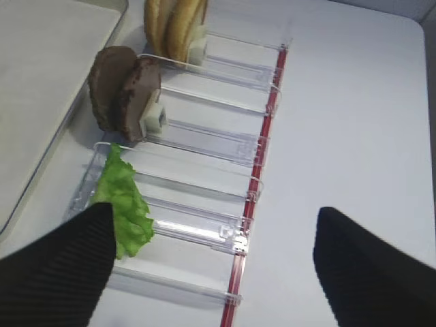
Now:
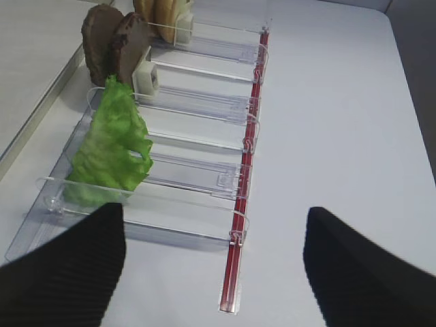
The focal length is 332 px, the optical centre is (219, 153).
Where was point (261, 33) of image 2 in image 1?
[279, 50]
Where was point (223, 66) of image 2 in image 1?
[235, 94]
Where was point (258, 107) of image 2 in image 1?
[266, 147]
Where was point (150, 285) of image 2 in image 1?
out of view
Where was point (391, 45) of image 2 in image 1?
[419, 69]
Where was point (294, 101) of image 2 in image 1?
[305, 140]
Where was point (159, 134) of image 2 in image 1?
[164, 176]
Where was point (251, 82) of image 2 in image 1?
[262, 115]
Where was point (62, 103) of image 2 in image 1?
[71, 137]
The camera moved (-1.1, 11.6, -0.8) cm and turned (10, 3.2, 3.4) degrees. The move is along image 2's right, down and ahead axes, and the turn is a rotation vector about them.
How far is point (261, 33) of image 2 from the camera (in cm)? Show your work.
Match in image 1: (279, 50)
Lens distortion: small
Without the rotation = (279, 50) rotated by (-10, -3.2, -3.4) degrees = (254, 109)
Parallax in y = 109 - 33 = 76 px
Pixels from centre = 109 - 153 = -44 px
Depth = (focal length * move down - pixels from centre * move ahead) / parallax = (332 * 11.6 - (-44) * (-0.8)) / 76 = (3851.2 - 35.2) / 76 = 3816 / 76 = 50.2 cm
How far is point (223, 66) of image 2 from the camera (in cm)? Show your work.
Match in image 1: (235, 94)
Lens distortion: small
Without the rotation = (235, 94) rotated by (-10, -3.2, -3.4) degrees = (215, 152)
Parallax in y = 152 - 66 = 86 px
Pixels from centre = 152 - 153 = -1 px
Depth = (focal length * move down - pixels from centre * move ahead) / parallax = (332 * 11.6 - (-1) * (-0.8)) / 86 = (3851.2 - 0.8) / 86 = 3850.4 / 86 = 44.8 cm
